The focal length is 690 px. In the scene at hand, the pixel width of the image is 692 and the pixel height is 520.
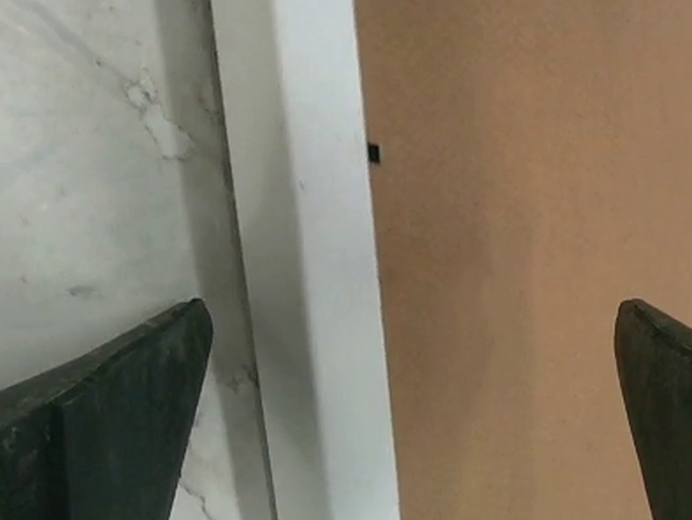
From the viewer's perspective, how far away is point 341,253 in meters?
0.150

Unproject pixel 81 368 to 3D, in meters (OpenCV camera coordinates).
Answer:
(-0.040, 0.016, 0.112)

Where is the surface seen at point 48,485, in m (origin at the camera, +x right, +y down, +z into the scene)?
(-0.038, 0.029, 0.096)

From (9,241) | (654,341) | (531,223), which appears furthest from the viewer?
(531,223)

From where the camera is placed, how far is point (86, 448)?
0.106 meters

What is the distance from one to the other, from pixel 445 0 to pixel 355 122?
0.044 meters

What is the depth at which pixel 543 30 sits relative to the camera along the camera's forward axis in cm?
18.4

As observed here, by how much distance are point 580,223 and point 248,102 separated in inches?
4.35

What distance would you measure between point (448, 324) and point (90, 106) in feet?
0.318

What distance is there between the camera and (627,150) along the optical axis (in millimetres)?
213

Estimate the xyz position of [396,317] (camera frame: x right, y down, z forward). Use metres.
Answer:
(0.012, 0.014, 0.166)

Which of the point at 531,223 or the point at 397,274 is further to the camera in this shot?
the point at 531,223

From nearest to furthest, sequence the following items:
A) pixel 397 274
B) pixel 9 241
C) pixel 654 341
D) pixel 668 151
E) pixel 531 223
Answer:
pixel 654 341
pixel 9 241
pixel 397 274
pixel 531 223
pixel 668 151

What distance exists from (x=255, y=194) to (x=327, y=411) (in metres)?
0.050

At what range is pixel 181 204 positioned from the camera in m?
0.161

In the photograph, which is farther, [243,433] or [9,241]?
[243,433]

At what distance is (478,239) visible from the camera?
0.179 meters

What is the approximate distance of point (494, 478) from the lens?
0.197 metres

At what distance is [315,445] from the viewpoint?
0.155 metres

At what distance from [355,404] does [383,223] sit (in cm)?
4.2

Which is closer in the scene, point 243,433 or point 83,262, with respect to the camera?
point 83,262

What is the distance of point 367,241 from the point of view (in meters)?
0.154

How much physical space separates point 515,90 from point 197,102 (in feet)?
0.270
